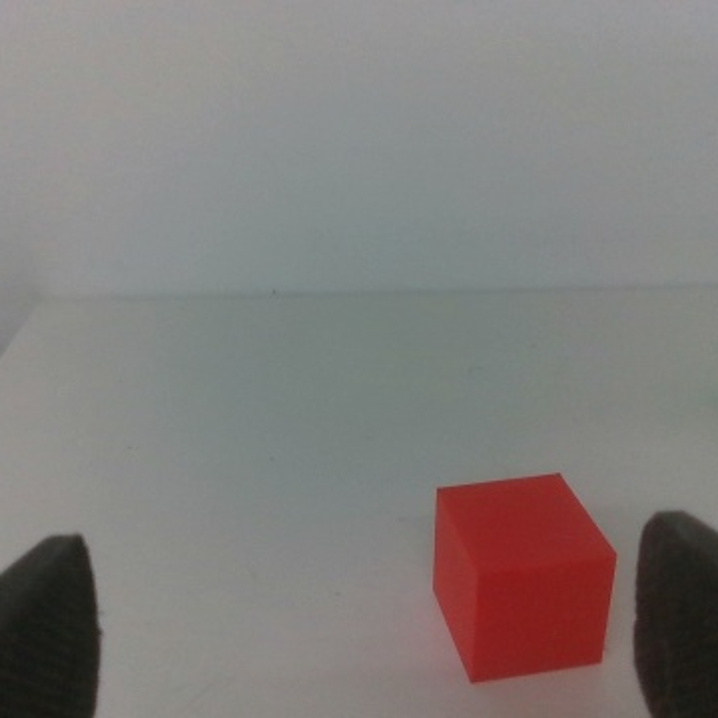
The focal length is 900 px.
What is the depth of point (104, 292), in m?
0.66
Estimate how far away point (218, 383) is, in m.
0.55
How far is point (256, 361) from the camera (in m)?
0.57
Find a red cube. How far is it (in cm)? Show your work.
Pixel: (527, 557)
Endpoints: (514, 479), (536, 671)
Size in pixels = √((536 - 514)² + (671 - 479)²) = 193 px
Real size ≈ 7.1 cm
Distance = focal length · real size / size in pixels = 900 · 7.1 / 193 = 33.1 cm
